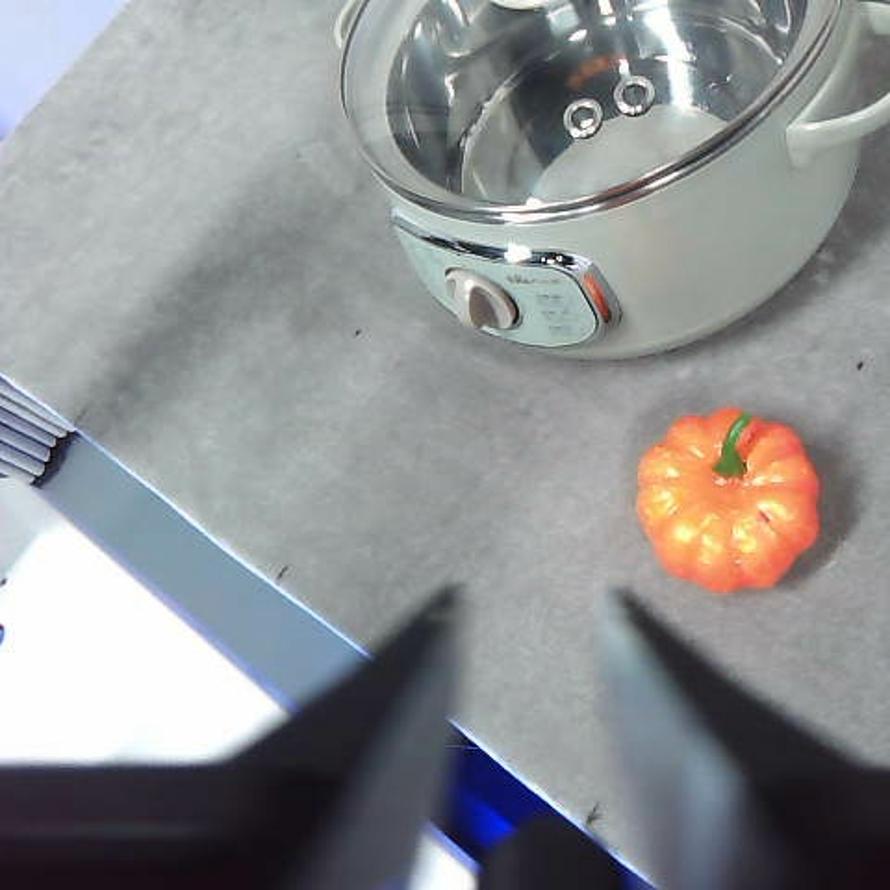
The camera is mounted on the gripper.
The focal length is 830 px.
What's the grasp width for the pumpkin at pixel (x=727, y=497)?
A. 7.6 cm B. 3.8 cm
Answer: A
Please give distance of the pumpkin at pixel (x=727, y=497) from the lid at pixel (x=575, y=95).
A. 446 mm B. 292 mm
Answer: B
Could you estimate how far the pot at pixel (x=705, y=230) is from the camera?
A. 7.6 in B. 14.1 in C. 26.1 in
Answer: B
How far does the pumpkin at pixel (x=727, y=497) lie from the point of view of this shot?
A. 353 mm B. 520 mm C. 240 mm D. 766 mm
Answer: A
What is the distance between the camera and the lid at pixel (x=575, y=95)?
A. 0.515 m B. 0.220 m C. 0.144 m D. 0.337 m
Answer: A
